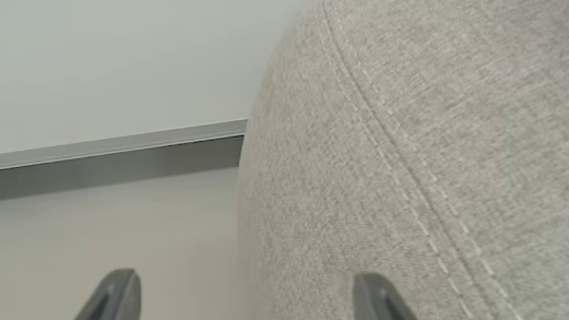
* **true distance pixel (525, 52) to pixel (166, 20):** 44cm.
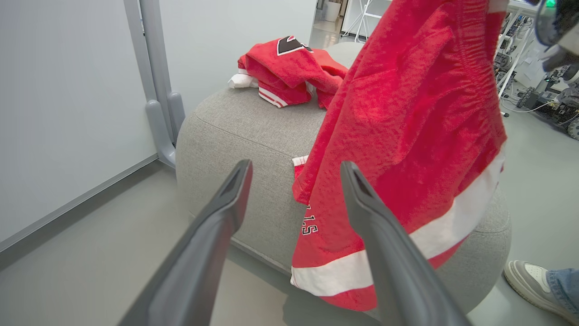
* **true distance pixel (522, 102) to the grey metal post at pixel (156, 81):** 303cm.
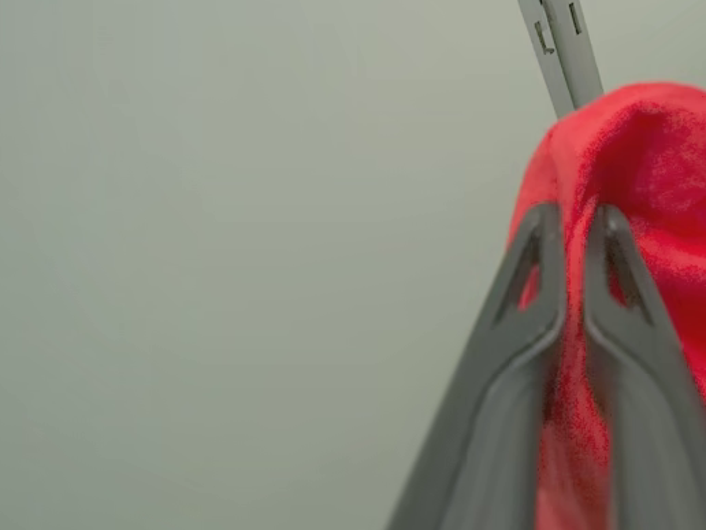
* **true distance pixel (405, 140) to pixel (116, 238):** 26cm.
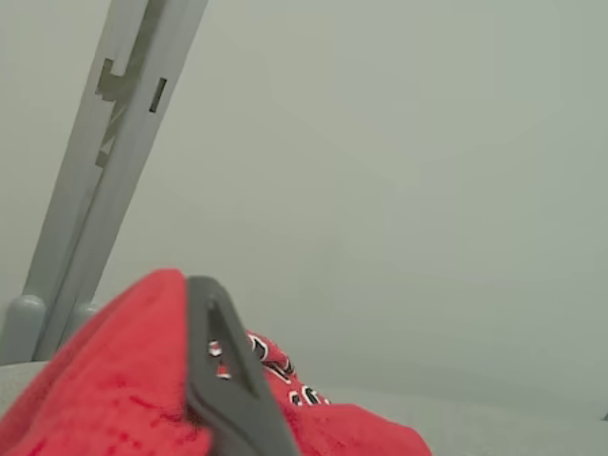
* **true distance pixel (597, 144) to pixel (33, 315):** 70cm.
